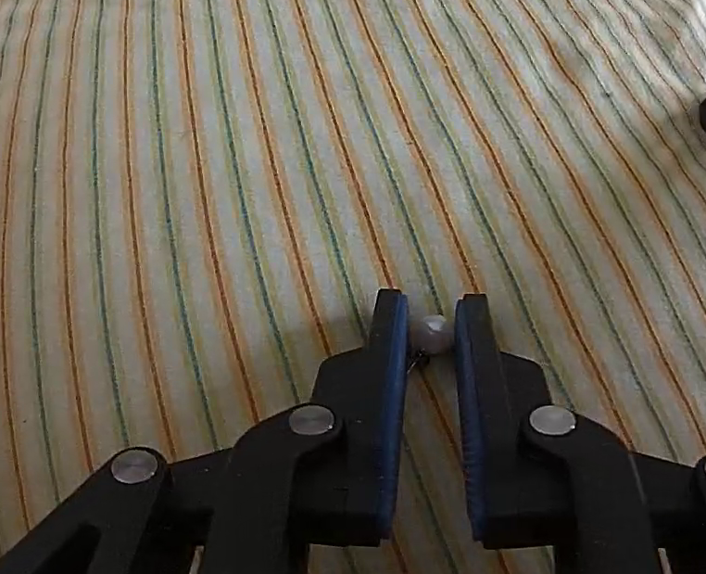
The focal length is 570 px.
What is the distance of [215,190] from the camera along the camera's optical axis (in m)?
0.138

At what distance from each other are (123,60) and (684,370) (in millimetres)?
178

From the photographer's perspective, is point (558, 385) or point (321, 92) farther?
point (321, 92)

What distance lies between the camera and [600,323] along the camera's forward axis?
127 millimetres

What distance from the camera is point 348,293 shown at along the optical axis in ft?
0.423

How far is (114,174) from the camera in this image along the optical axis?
0.138 metres

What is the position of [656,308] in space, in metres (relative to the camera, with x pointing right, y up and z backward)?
(0.075, -0.008, -0.129)

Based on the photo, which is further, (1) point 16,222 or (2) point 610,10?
(2) point 610,10

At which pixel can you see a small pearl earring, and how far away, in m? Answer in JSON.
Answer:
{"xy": [432, 333], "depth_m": 0.122}

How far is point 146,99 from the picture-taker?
0.487ft

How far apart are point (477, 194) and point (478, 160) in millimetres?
10

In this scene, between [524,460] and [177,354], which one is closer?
[524,460]

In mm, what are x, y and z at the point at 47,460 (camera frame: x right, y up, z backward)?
(-67, -41, -110)

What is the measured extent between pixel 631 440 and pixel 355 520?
0.255ft

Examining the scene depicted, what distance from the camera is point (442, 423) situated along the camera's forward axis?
11.8 cm

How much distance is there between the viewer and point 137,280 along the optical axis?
0.419ft

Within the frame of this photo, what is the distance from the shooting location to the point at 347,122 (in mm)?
148

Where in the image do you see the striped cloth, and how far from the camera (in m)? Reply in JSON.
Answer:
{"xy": [386, 100], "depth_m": 0.151}

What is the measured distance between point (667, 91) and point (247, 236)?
0.139 metres
